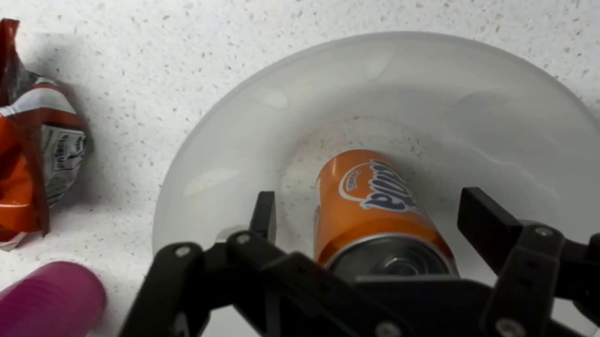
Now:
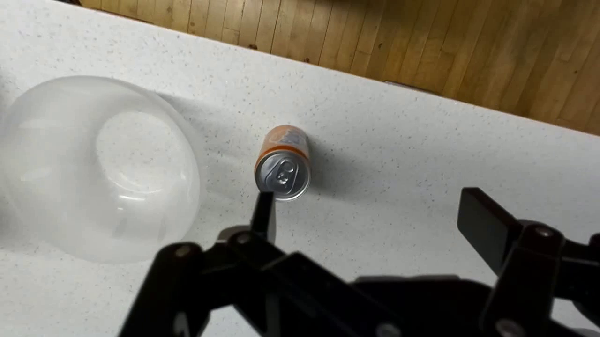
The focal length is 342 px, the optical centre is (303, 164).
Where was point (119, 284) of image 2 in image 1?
out of view
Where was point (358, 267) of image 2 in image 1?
out of view
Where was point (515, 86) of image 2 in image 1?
out of view
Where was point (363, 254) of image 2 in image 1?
out of view
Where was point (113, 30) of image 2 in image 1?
out of view
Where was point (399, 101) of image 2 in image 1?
out of view
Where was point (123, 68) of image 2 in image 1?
[324, 39]
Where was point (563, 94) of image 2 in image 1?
out of view
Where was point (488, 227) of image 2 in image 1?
on the gripper
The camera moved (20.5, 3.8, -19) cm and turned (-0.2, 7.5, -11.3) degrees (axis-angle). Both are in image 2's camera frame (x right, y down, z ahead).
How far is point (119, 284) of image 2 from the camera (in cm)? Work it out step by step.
In image 1: out of view, so can't triangulate
Depth by eye ≈ 48.5 cm
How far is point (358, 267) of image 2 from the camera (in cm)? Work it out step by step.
In image 1: out of view, so can't triangulate
Depth by eye ≈ 48.4 cm
